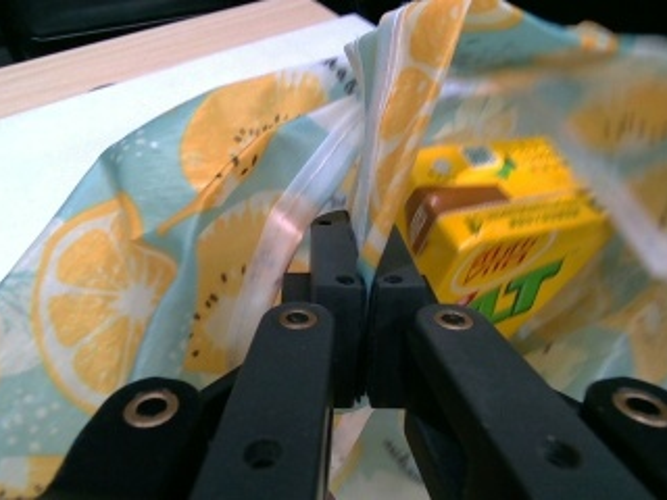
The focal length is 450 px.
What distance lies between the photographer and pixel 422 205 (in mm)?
131

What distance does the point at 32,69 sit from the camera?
0.340 m

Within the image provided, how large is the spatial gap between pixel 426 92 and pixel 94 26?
0.889 metres

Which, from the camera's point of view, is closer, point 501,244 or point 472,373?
point 472,373

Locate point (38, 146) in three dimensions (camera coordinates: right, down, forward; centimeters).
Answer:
(-17.8, -6.2, 26.6)

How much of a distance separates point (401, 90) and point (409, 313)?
0.053 m

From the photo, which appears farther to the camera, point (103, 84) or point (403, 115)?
point (103, 84)

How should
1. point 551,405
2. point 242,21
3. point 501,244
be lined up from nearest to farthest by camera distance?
1. point 551,405
2. point 501,244
3. point 242,21

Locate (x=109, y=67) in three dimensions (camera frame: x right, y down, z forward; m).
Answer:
(-0.180, -0.146, 0.355)

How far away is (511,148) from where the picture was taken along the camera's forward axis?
0.140 meters

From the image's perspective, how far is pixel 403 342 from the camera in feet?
0.266

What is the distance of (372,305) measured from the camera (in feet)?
0.278

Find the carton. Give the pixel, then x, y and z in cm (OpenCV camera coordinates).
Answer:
(490, 259), at (4.3, 0.3, 12.4)

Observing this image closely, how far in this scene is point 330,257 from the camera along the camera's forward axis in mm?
93

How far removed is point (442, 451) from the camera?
6.8cm

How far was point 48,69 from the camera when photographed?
343mm

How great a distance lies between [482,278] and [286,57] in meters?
0.305

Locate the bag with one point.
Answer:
(128, 282)

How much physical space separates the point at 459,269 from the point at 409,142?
1.41 inches
